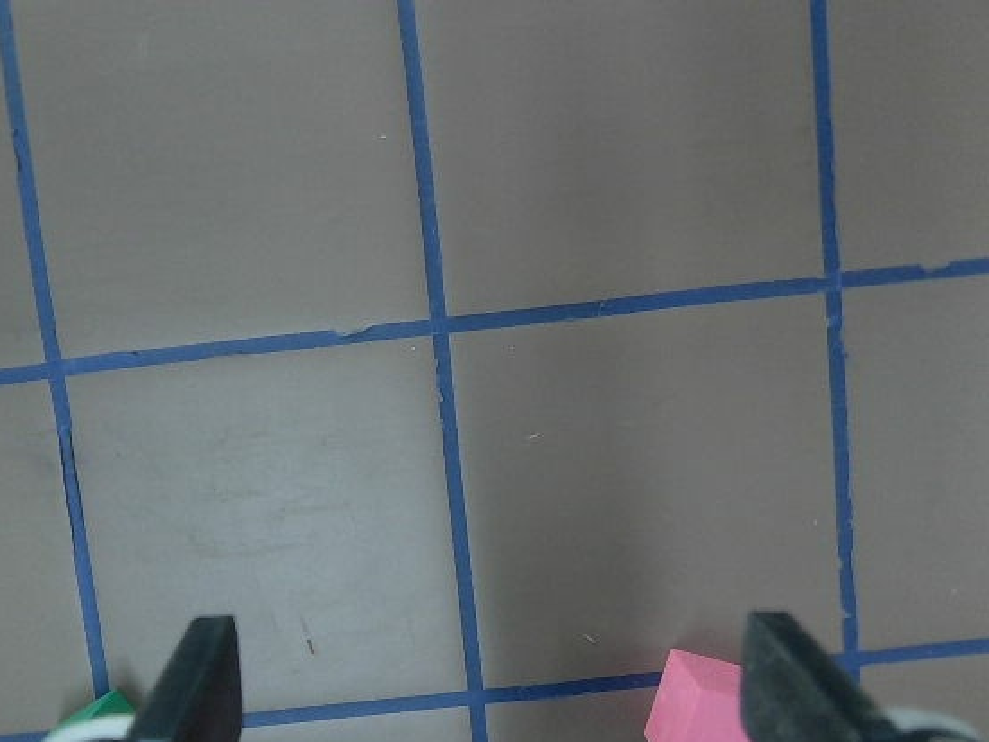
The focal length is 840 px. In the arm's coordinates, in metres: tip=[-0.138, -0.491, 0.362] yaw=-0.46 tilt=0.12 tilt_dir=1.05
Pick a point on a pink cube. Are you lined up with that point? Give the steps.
Pink cube: at (695, 735)
Spot straight below the gripper: (457, 442)
Offset right in the picture ≈ 0.132 m
Offset up in the picture ≈ -0.161 m
Picture right, in the arm's axes = (cos(yaw), sin(yaw)) = (cos(-0.46), sin(-0.46)) = (0.896, -0.444)
Picture up, in the arm's axes = (-sin(yaw), cos(yaw)) = (0.444, 0.896)
Move = offset right × picture right + offset up × picture up = 0.132 × (0.896, -0.444) + (-0.161) × (0.444, 0.896) = (0.047, -0.203) m
Target = tip + move = (-0.138, -0.491) + (0.047, -0.203) = (-0.091, -0.694) m
Length of the move = √(0.047² + (-0.203)²) = 0.208 m
Lined up (within 0.02 m)? 0.208 ≥ 0.02, so no
